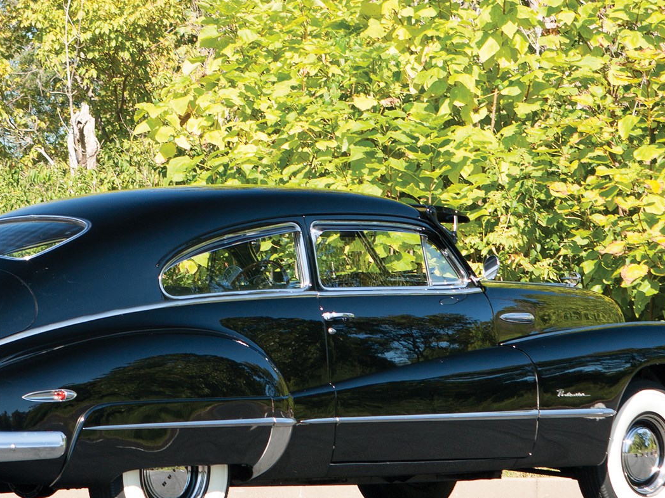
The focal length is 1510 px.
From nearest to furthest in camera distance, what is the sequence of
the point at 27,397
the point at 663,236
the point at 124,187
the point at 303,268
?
the point at 27,397, the point at 303,268, the point at 663,236, the point at 124,187

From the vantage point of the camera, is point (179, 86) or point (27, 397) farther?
point (179, 86)

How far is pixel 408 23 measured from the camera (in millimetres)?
13018

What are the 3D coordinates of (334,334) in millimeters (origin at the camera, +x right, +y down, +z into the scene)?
(9, 424, 7490)

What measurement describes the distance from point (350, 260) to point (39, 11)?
30988 millimetres

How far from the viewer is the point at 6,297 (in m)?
6.78

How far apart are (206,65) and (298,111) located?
150cm

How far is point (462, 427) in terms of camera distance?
25.8 feet

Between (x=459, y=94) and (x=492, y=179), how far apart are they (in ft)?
2.39

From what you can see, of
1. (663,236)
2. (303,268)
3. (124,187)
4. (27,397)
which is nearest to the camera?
(27,397)

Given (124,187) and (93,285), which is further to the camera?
(124,187)

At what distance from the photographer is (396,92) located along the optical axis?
12.7 m

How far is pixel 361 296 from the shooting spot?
25.4 ft

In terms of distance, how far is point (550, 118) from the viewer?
12213mm

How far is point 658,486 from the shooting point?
8.82m

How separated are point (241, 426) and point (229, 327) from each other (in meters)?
0.48

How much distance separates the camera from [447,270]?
831 centimetres

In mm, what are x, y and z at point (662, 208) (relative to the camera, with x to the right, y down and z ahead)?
(2357, -291, 11011)

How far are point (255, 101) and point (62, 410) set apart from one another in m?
6.57

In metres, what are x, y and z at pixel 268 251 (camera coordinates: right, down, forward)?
(-0.32, 0.01, 7.56)

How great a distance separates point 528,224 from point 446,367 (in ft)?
13.8

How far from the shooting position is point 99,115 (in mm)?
41511

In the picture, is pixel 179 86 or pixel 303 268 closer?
pixel 303 268
